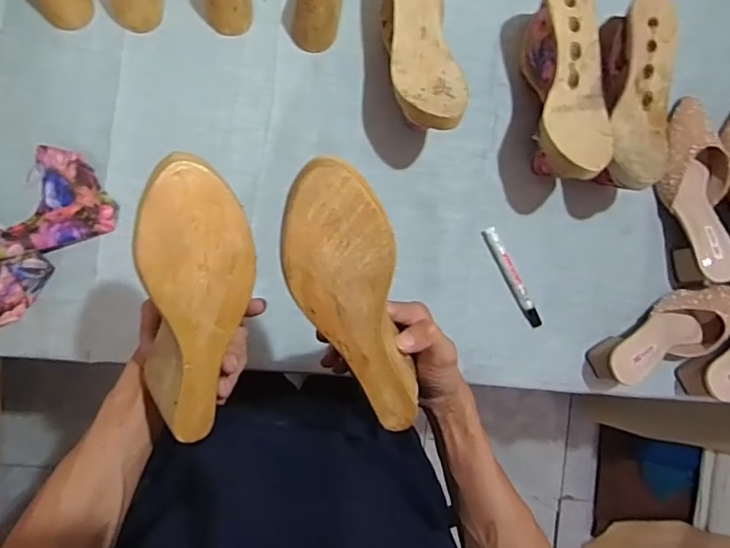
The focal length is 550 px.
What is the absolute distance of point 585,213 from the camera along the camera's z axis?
795mm

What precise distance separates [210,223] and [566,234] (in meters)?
0.57

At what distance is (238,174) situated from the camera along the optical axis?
721 mm

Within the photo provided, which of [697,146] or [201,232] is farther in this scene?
[697,146]

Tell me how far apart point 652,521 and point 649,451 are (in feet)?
0.70

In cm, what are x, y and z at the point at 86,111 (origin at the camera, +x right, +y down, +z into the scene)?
(-35.5, -20.6, 70.3)

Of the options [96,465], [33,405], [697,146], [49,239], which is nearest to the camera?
[96,465]

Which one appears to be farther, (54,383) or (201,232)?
(54,383)

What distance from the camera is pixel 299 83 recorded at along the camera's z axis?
0.74m

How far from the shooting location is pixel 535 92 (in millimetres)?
755

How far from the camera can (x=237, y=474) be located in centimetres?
38.6

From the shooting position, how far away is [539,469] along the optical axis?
162.0cm

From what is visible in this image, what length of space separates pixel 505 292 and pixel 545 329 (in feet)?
0.26

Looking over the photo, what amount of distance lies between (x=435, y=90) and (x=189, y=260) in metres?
0.40

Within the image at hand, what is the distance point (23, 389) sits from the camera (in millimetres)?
1422

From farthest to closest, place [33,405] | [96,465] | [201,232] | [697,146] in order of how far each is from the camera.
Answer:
1. [33,405]
2. [697,146]
3. [96,465]
4. [201,232]

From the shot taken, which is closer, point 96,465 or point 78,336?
point 96,465

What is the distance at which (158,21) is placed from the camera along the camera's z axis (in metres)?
0.72

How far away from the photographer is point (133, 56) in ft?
2.35

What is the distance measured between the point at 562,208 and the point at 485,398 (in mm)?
887

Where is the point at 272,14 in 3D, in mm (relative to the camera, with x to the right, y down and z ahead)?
(-123, -344, 743)

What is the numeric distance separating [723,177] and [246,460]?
73.5 cm

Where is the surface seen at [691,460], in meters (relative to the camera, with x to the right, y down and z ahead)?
(0.909, 0.519, 1.534)
